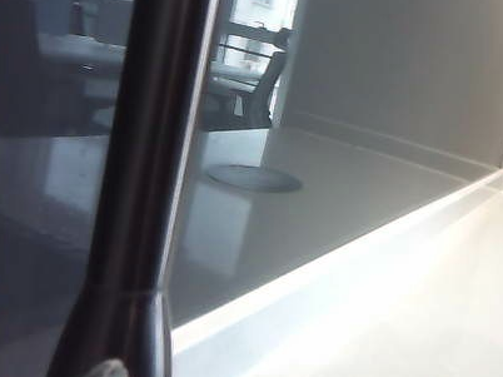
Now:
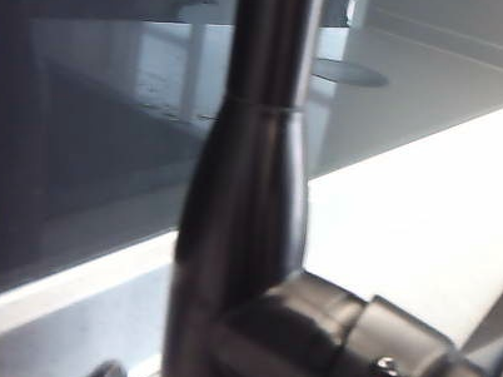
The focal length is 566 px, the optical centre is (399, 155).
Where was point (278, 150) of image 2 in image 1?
[137, 331]
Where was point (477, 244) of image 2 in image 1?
[379, 360]
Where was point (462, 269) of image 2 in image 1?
out of view
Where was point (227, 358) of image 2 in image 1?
out of view
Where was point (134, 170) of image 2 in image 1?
[10, 333]
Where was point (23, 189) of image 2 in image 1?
out of view
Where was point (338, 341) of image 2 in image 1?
out of view
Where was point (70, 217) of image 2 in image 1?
out of view
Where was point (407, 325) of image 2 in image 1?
out of view
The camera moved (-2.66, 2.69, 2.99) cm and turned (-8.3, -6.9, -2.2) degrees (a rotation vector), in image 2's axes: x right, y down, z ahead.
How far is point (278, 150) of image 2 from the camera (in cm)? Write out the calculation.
Same point in image 1: (137, 331)
Lens distortion: small
Corrected for the turn = (137, 331) rotated by (8.3, 6.9, 2.2) degrees = (218, 230)
Parallax in y = 230 - 150 = 80 px
Pixels from centre = 230 - 155 = 75 px
Depth = (focal length * move down - pixels from centre * move ahead) / parallax = (566 * 2.69 - 75 * 2.99) / 80 = (1522.54 - 224.25) / 80 = 1298.29 / 80 = 16.2 cm
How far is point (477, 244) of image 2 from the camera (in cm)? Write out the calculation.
Same point in image 1: (379, 360)
Lens distortion: small
Corrected for the turn = (379, 360) rotated by (8.3, 6.9, 2.2) degrees = (441, 272)
Parallax in x = 441 - 477 = -36 px
Pixels from centre = 441 - 399 = 42 px
Depth = (focal length * move right - pixels from centre * move ahead) / parallax = (566 * (-2.66) - 42 * 2.99) / (-36) = (-1505.56 - 125.58) / (-36) = -1631.14 / (-36) = 45.3 cm
